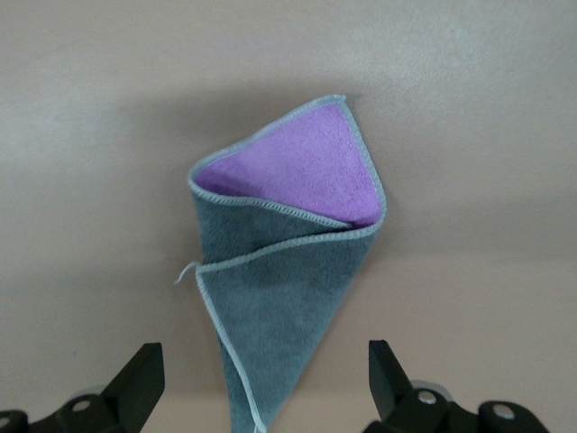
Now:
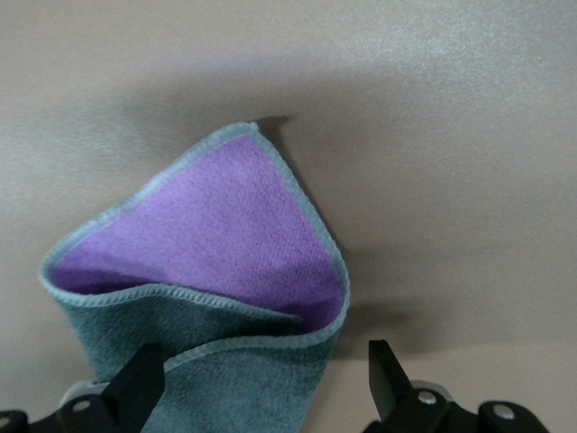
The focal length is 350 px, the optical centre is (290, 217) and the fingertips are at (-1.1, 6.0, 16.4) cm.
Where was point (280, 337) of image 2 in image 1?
[340, 233]
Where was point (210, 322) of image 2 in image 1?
[288, 226]
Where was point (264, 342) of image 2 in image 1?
[328, 237]
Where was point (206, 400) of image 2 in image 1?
[276, 282]
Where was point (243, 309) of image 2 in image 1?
[313, 218]
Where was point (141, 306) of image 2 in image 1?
[246, 211]
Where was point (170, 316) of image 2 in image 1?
[262, 220]
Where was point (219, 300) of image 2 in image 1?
[297, 211]
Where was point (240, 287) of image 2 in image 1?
[312, 203]
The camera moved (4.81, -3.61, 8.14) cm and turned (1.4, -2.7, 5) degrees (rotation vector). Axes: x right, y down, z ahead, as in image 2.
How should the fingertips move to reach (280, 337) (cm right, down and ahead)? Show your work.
Same point in image 1: (340, 233)
Lens distortion: small
Without the rotation = (340, 233) rotated by (-1.4, 2.7, -5) degrees = (359, 237)
Parallax in y = 237 - 337 = -100 px
Pixels from centre = 237 - 217 = 20 px
Depth = (focal length * move down - pixels from centre * move ahead) / parallax = (350 * (-3.61) - 20 * 8.14) / (-100) = (-1263.5 - 162.8) / (-100) = -1426.3 / (-100) = 14.3 cm
Right of the camera = (x - centre x) * depth / focal length = (280 - 290) * 14.3 / 350 = -0.4 cm
Down from the camera = (y - centre y) * depth / focal length = (337 - 217) * 14.3 / 350 = 4.9 cm
Offset = (right, down, depth) - fingertips = (-0.4, 4.9, 14.3) - (-1.1, 6.0, 16.4) = (0.7, -1.1, -2.1) cm
Between the fingers? maybe
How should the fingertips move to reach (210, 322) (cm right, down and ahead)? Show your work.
Same point in image 1: (288, 226)
Lens distortion: small
Without the rotation = (288, 226) rotated by (-1.4, 2.7, -5) degrees = (306, 234)
Parallax in x = 306 - 210 = 96 px
Pixels from centre = 306 - 290 = 16 px
Depth = (focal length * move right - pixels from centre * move ahead) / parallax = (350 * 4.81 - 16 * 8.14) / 96 = (1683.5 - 130.24) / 96 = 1553.26 / 96 = 16.2 cm
Right of the camera = (x - centre x) * depth / focal length = (210 - 290) * 16.2 / 350 = -3.7 cm
Down from the camera = (y - centre y) * depth / focal length = (322 - 217) * 16.2 / 350 = 4.9 cm
Offset = (right, down, depth) - fingertips = (-3.7, 4.9, 16.2) - (-1.1, 6.0, 16.4) = (-2.6, -1.1, -0.2) cm
Between the fingers? maybe
